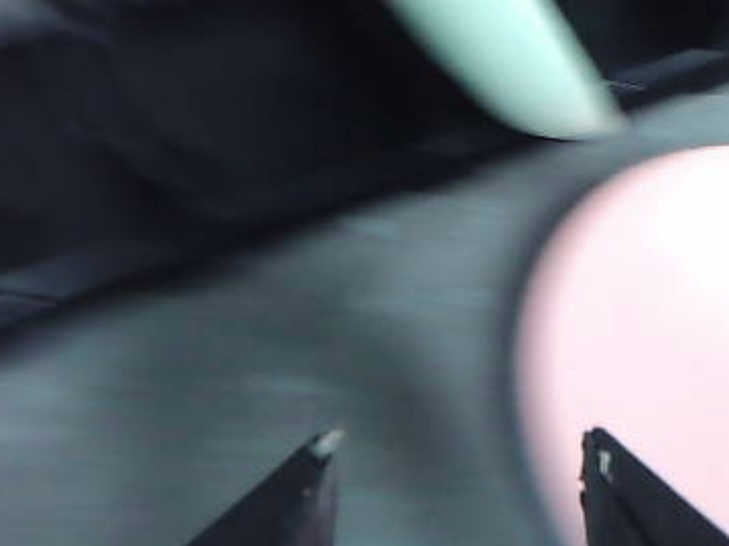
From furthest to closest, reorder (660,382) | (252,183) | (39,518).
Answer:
(252,183)
(660,382)
(39,518)

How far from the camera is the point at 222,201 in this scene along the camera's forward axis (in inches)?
12.16

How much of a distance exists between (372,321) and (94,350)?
87 millimetres

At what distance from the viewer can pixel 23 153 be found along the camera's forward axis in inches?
12.64

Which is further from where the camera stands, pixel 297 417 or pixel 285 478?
pixel 297 417

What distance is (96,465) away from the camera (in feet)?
0.932

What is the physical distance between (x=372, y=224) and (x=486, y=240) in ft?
0.135

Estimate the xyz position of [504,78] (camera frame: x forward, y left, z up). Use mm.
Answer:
(231, -36, 50)

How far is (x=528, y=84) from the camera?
0.756 feet

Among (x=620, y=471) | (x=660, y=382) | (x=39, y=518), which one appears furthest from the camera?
(x=660, y=382)

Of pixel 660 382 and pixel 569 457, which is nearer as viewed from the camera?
pixel 569 457

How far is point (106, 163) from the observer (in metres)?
0.321

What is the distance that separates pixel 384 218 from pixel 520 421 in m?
0.087

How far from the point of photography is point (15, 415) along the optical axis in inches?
11.41

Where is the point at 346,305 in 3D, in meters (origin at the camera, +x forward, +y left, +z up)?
(0.313, 0.006, -0.011)

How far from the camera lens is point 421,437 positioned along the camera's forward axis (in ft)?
0.964

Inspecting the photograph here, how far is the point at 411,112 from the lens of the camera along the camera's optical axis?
0.316m

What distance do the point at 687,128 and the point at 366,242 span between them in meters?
0.141

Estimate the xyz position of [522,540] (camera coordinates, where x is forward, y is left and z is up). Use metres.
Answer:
(0.280, -0.048, -0.082)

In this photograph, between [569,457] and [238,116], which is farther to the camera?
[238,116]

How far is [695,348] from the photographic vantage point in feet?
1.002

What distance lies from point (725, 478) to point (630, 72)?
6.18 inches
